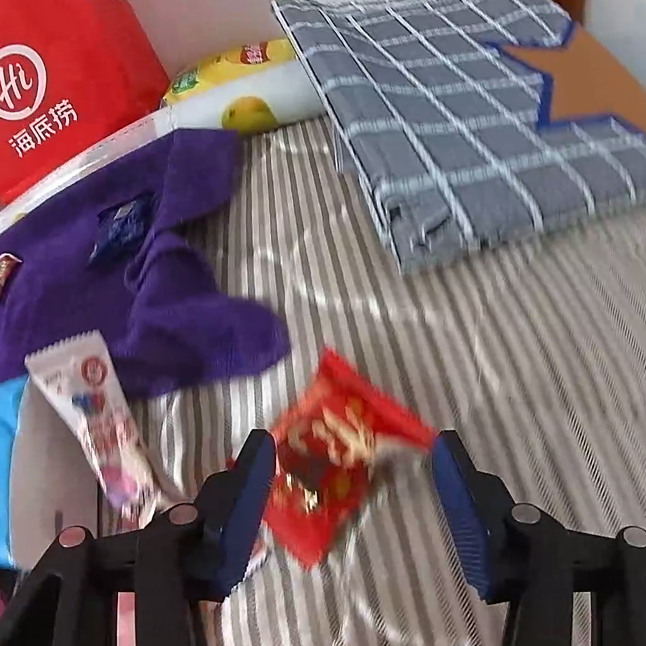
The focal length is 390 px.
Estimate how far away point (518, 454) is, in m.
0.132
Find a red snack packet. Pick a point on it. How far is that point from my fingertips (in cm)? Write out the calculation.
Where the fingertips would meet: at (356, 447), depth: about 12.9 cm
Red snack packet: at (344, 421), depth: about 12.2 cm
Ahead = object depth - fingertip depth = 12.2 - 12.9 = -0.7 cm
Right of the fingertips: about -0.4 cm
Down from the fingertips: about -1.1 cm
Total distance = sqrt(ahead^2 + right^2 + down^2) = sqrt((-0.7)^2 + (-0.4)^2 + (-1.1)^2) = 1.4 cm
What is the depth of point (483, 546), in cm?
6.7
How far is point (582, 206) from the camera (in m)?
0.167
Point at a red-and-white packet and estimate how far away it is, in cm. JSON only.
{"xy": [75, 375], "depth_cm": 12.5}
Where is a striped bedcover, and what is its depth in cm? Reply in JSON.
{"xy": [605, 367], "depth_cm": 14.2}
